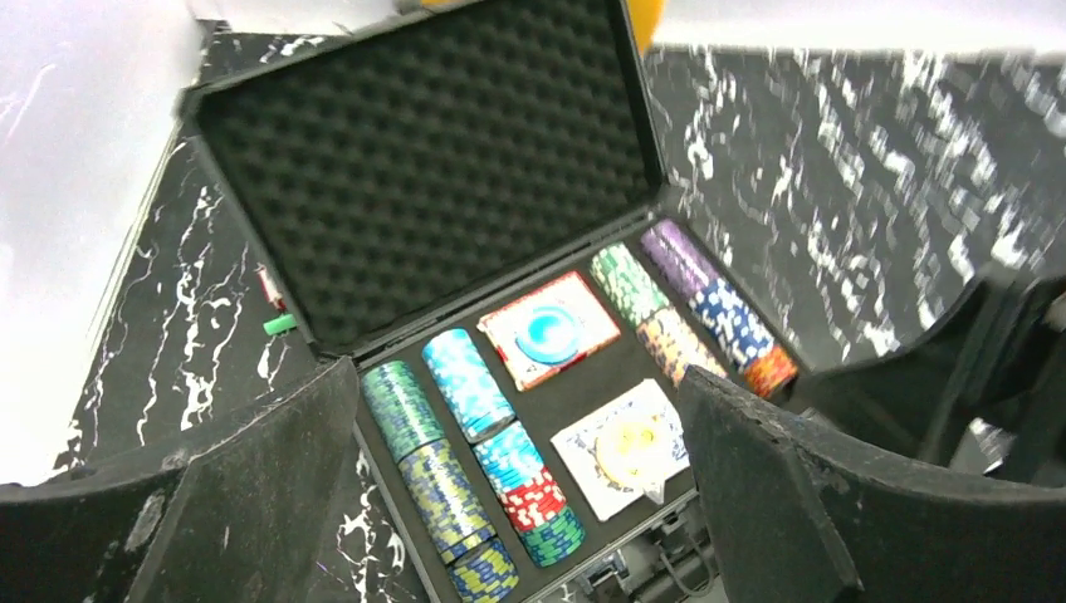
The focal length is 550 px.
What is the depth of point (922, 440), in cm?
21.0
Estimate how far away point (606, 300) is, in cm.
44.3
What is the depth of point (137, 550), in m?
0.065
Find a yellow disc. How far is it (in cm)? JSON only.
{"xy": [634, 445], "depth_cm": 38.7}
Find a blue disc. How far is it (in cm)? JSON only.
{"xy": [549, 338], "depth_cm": 41.8}
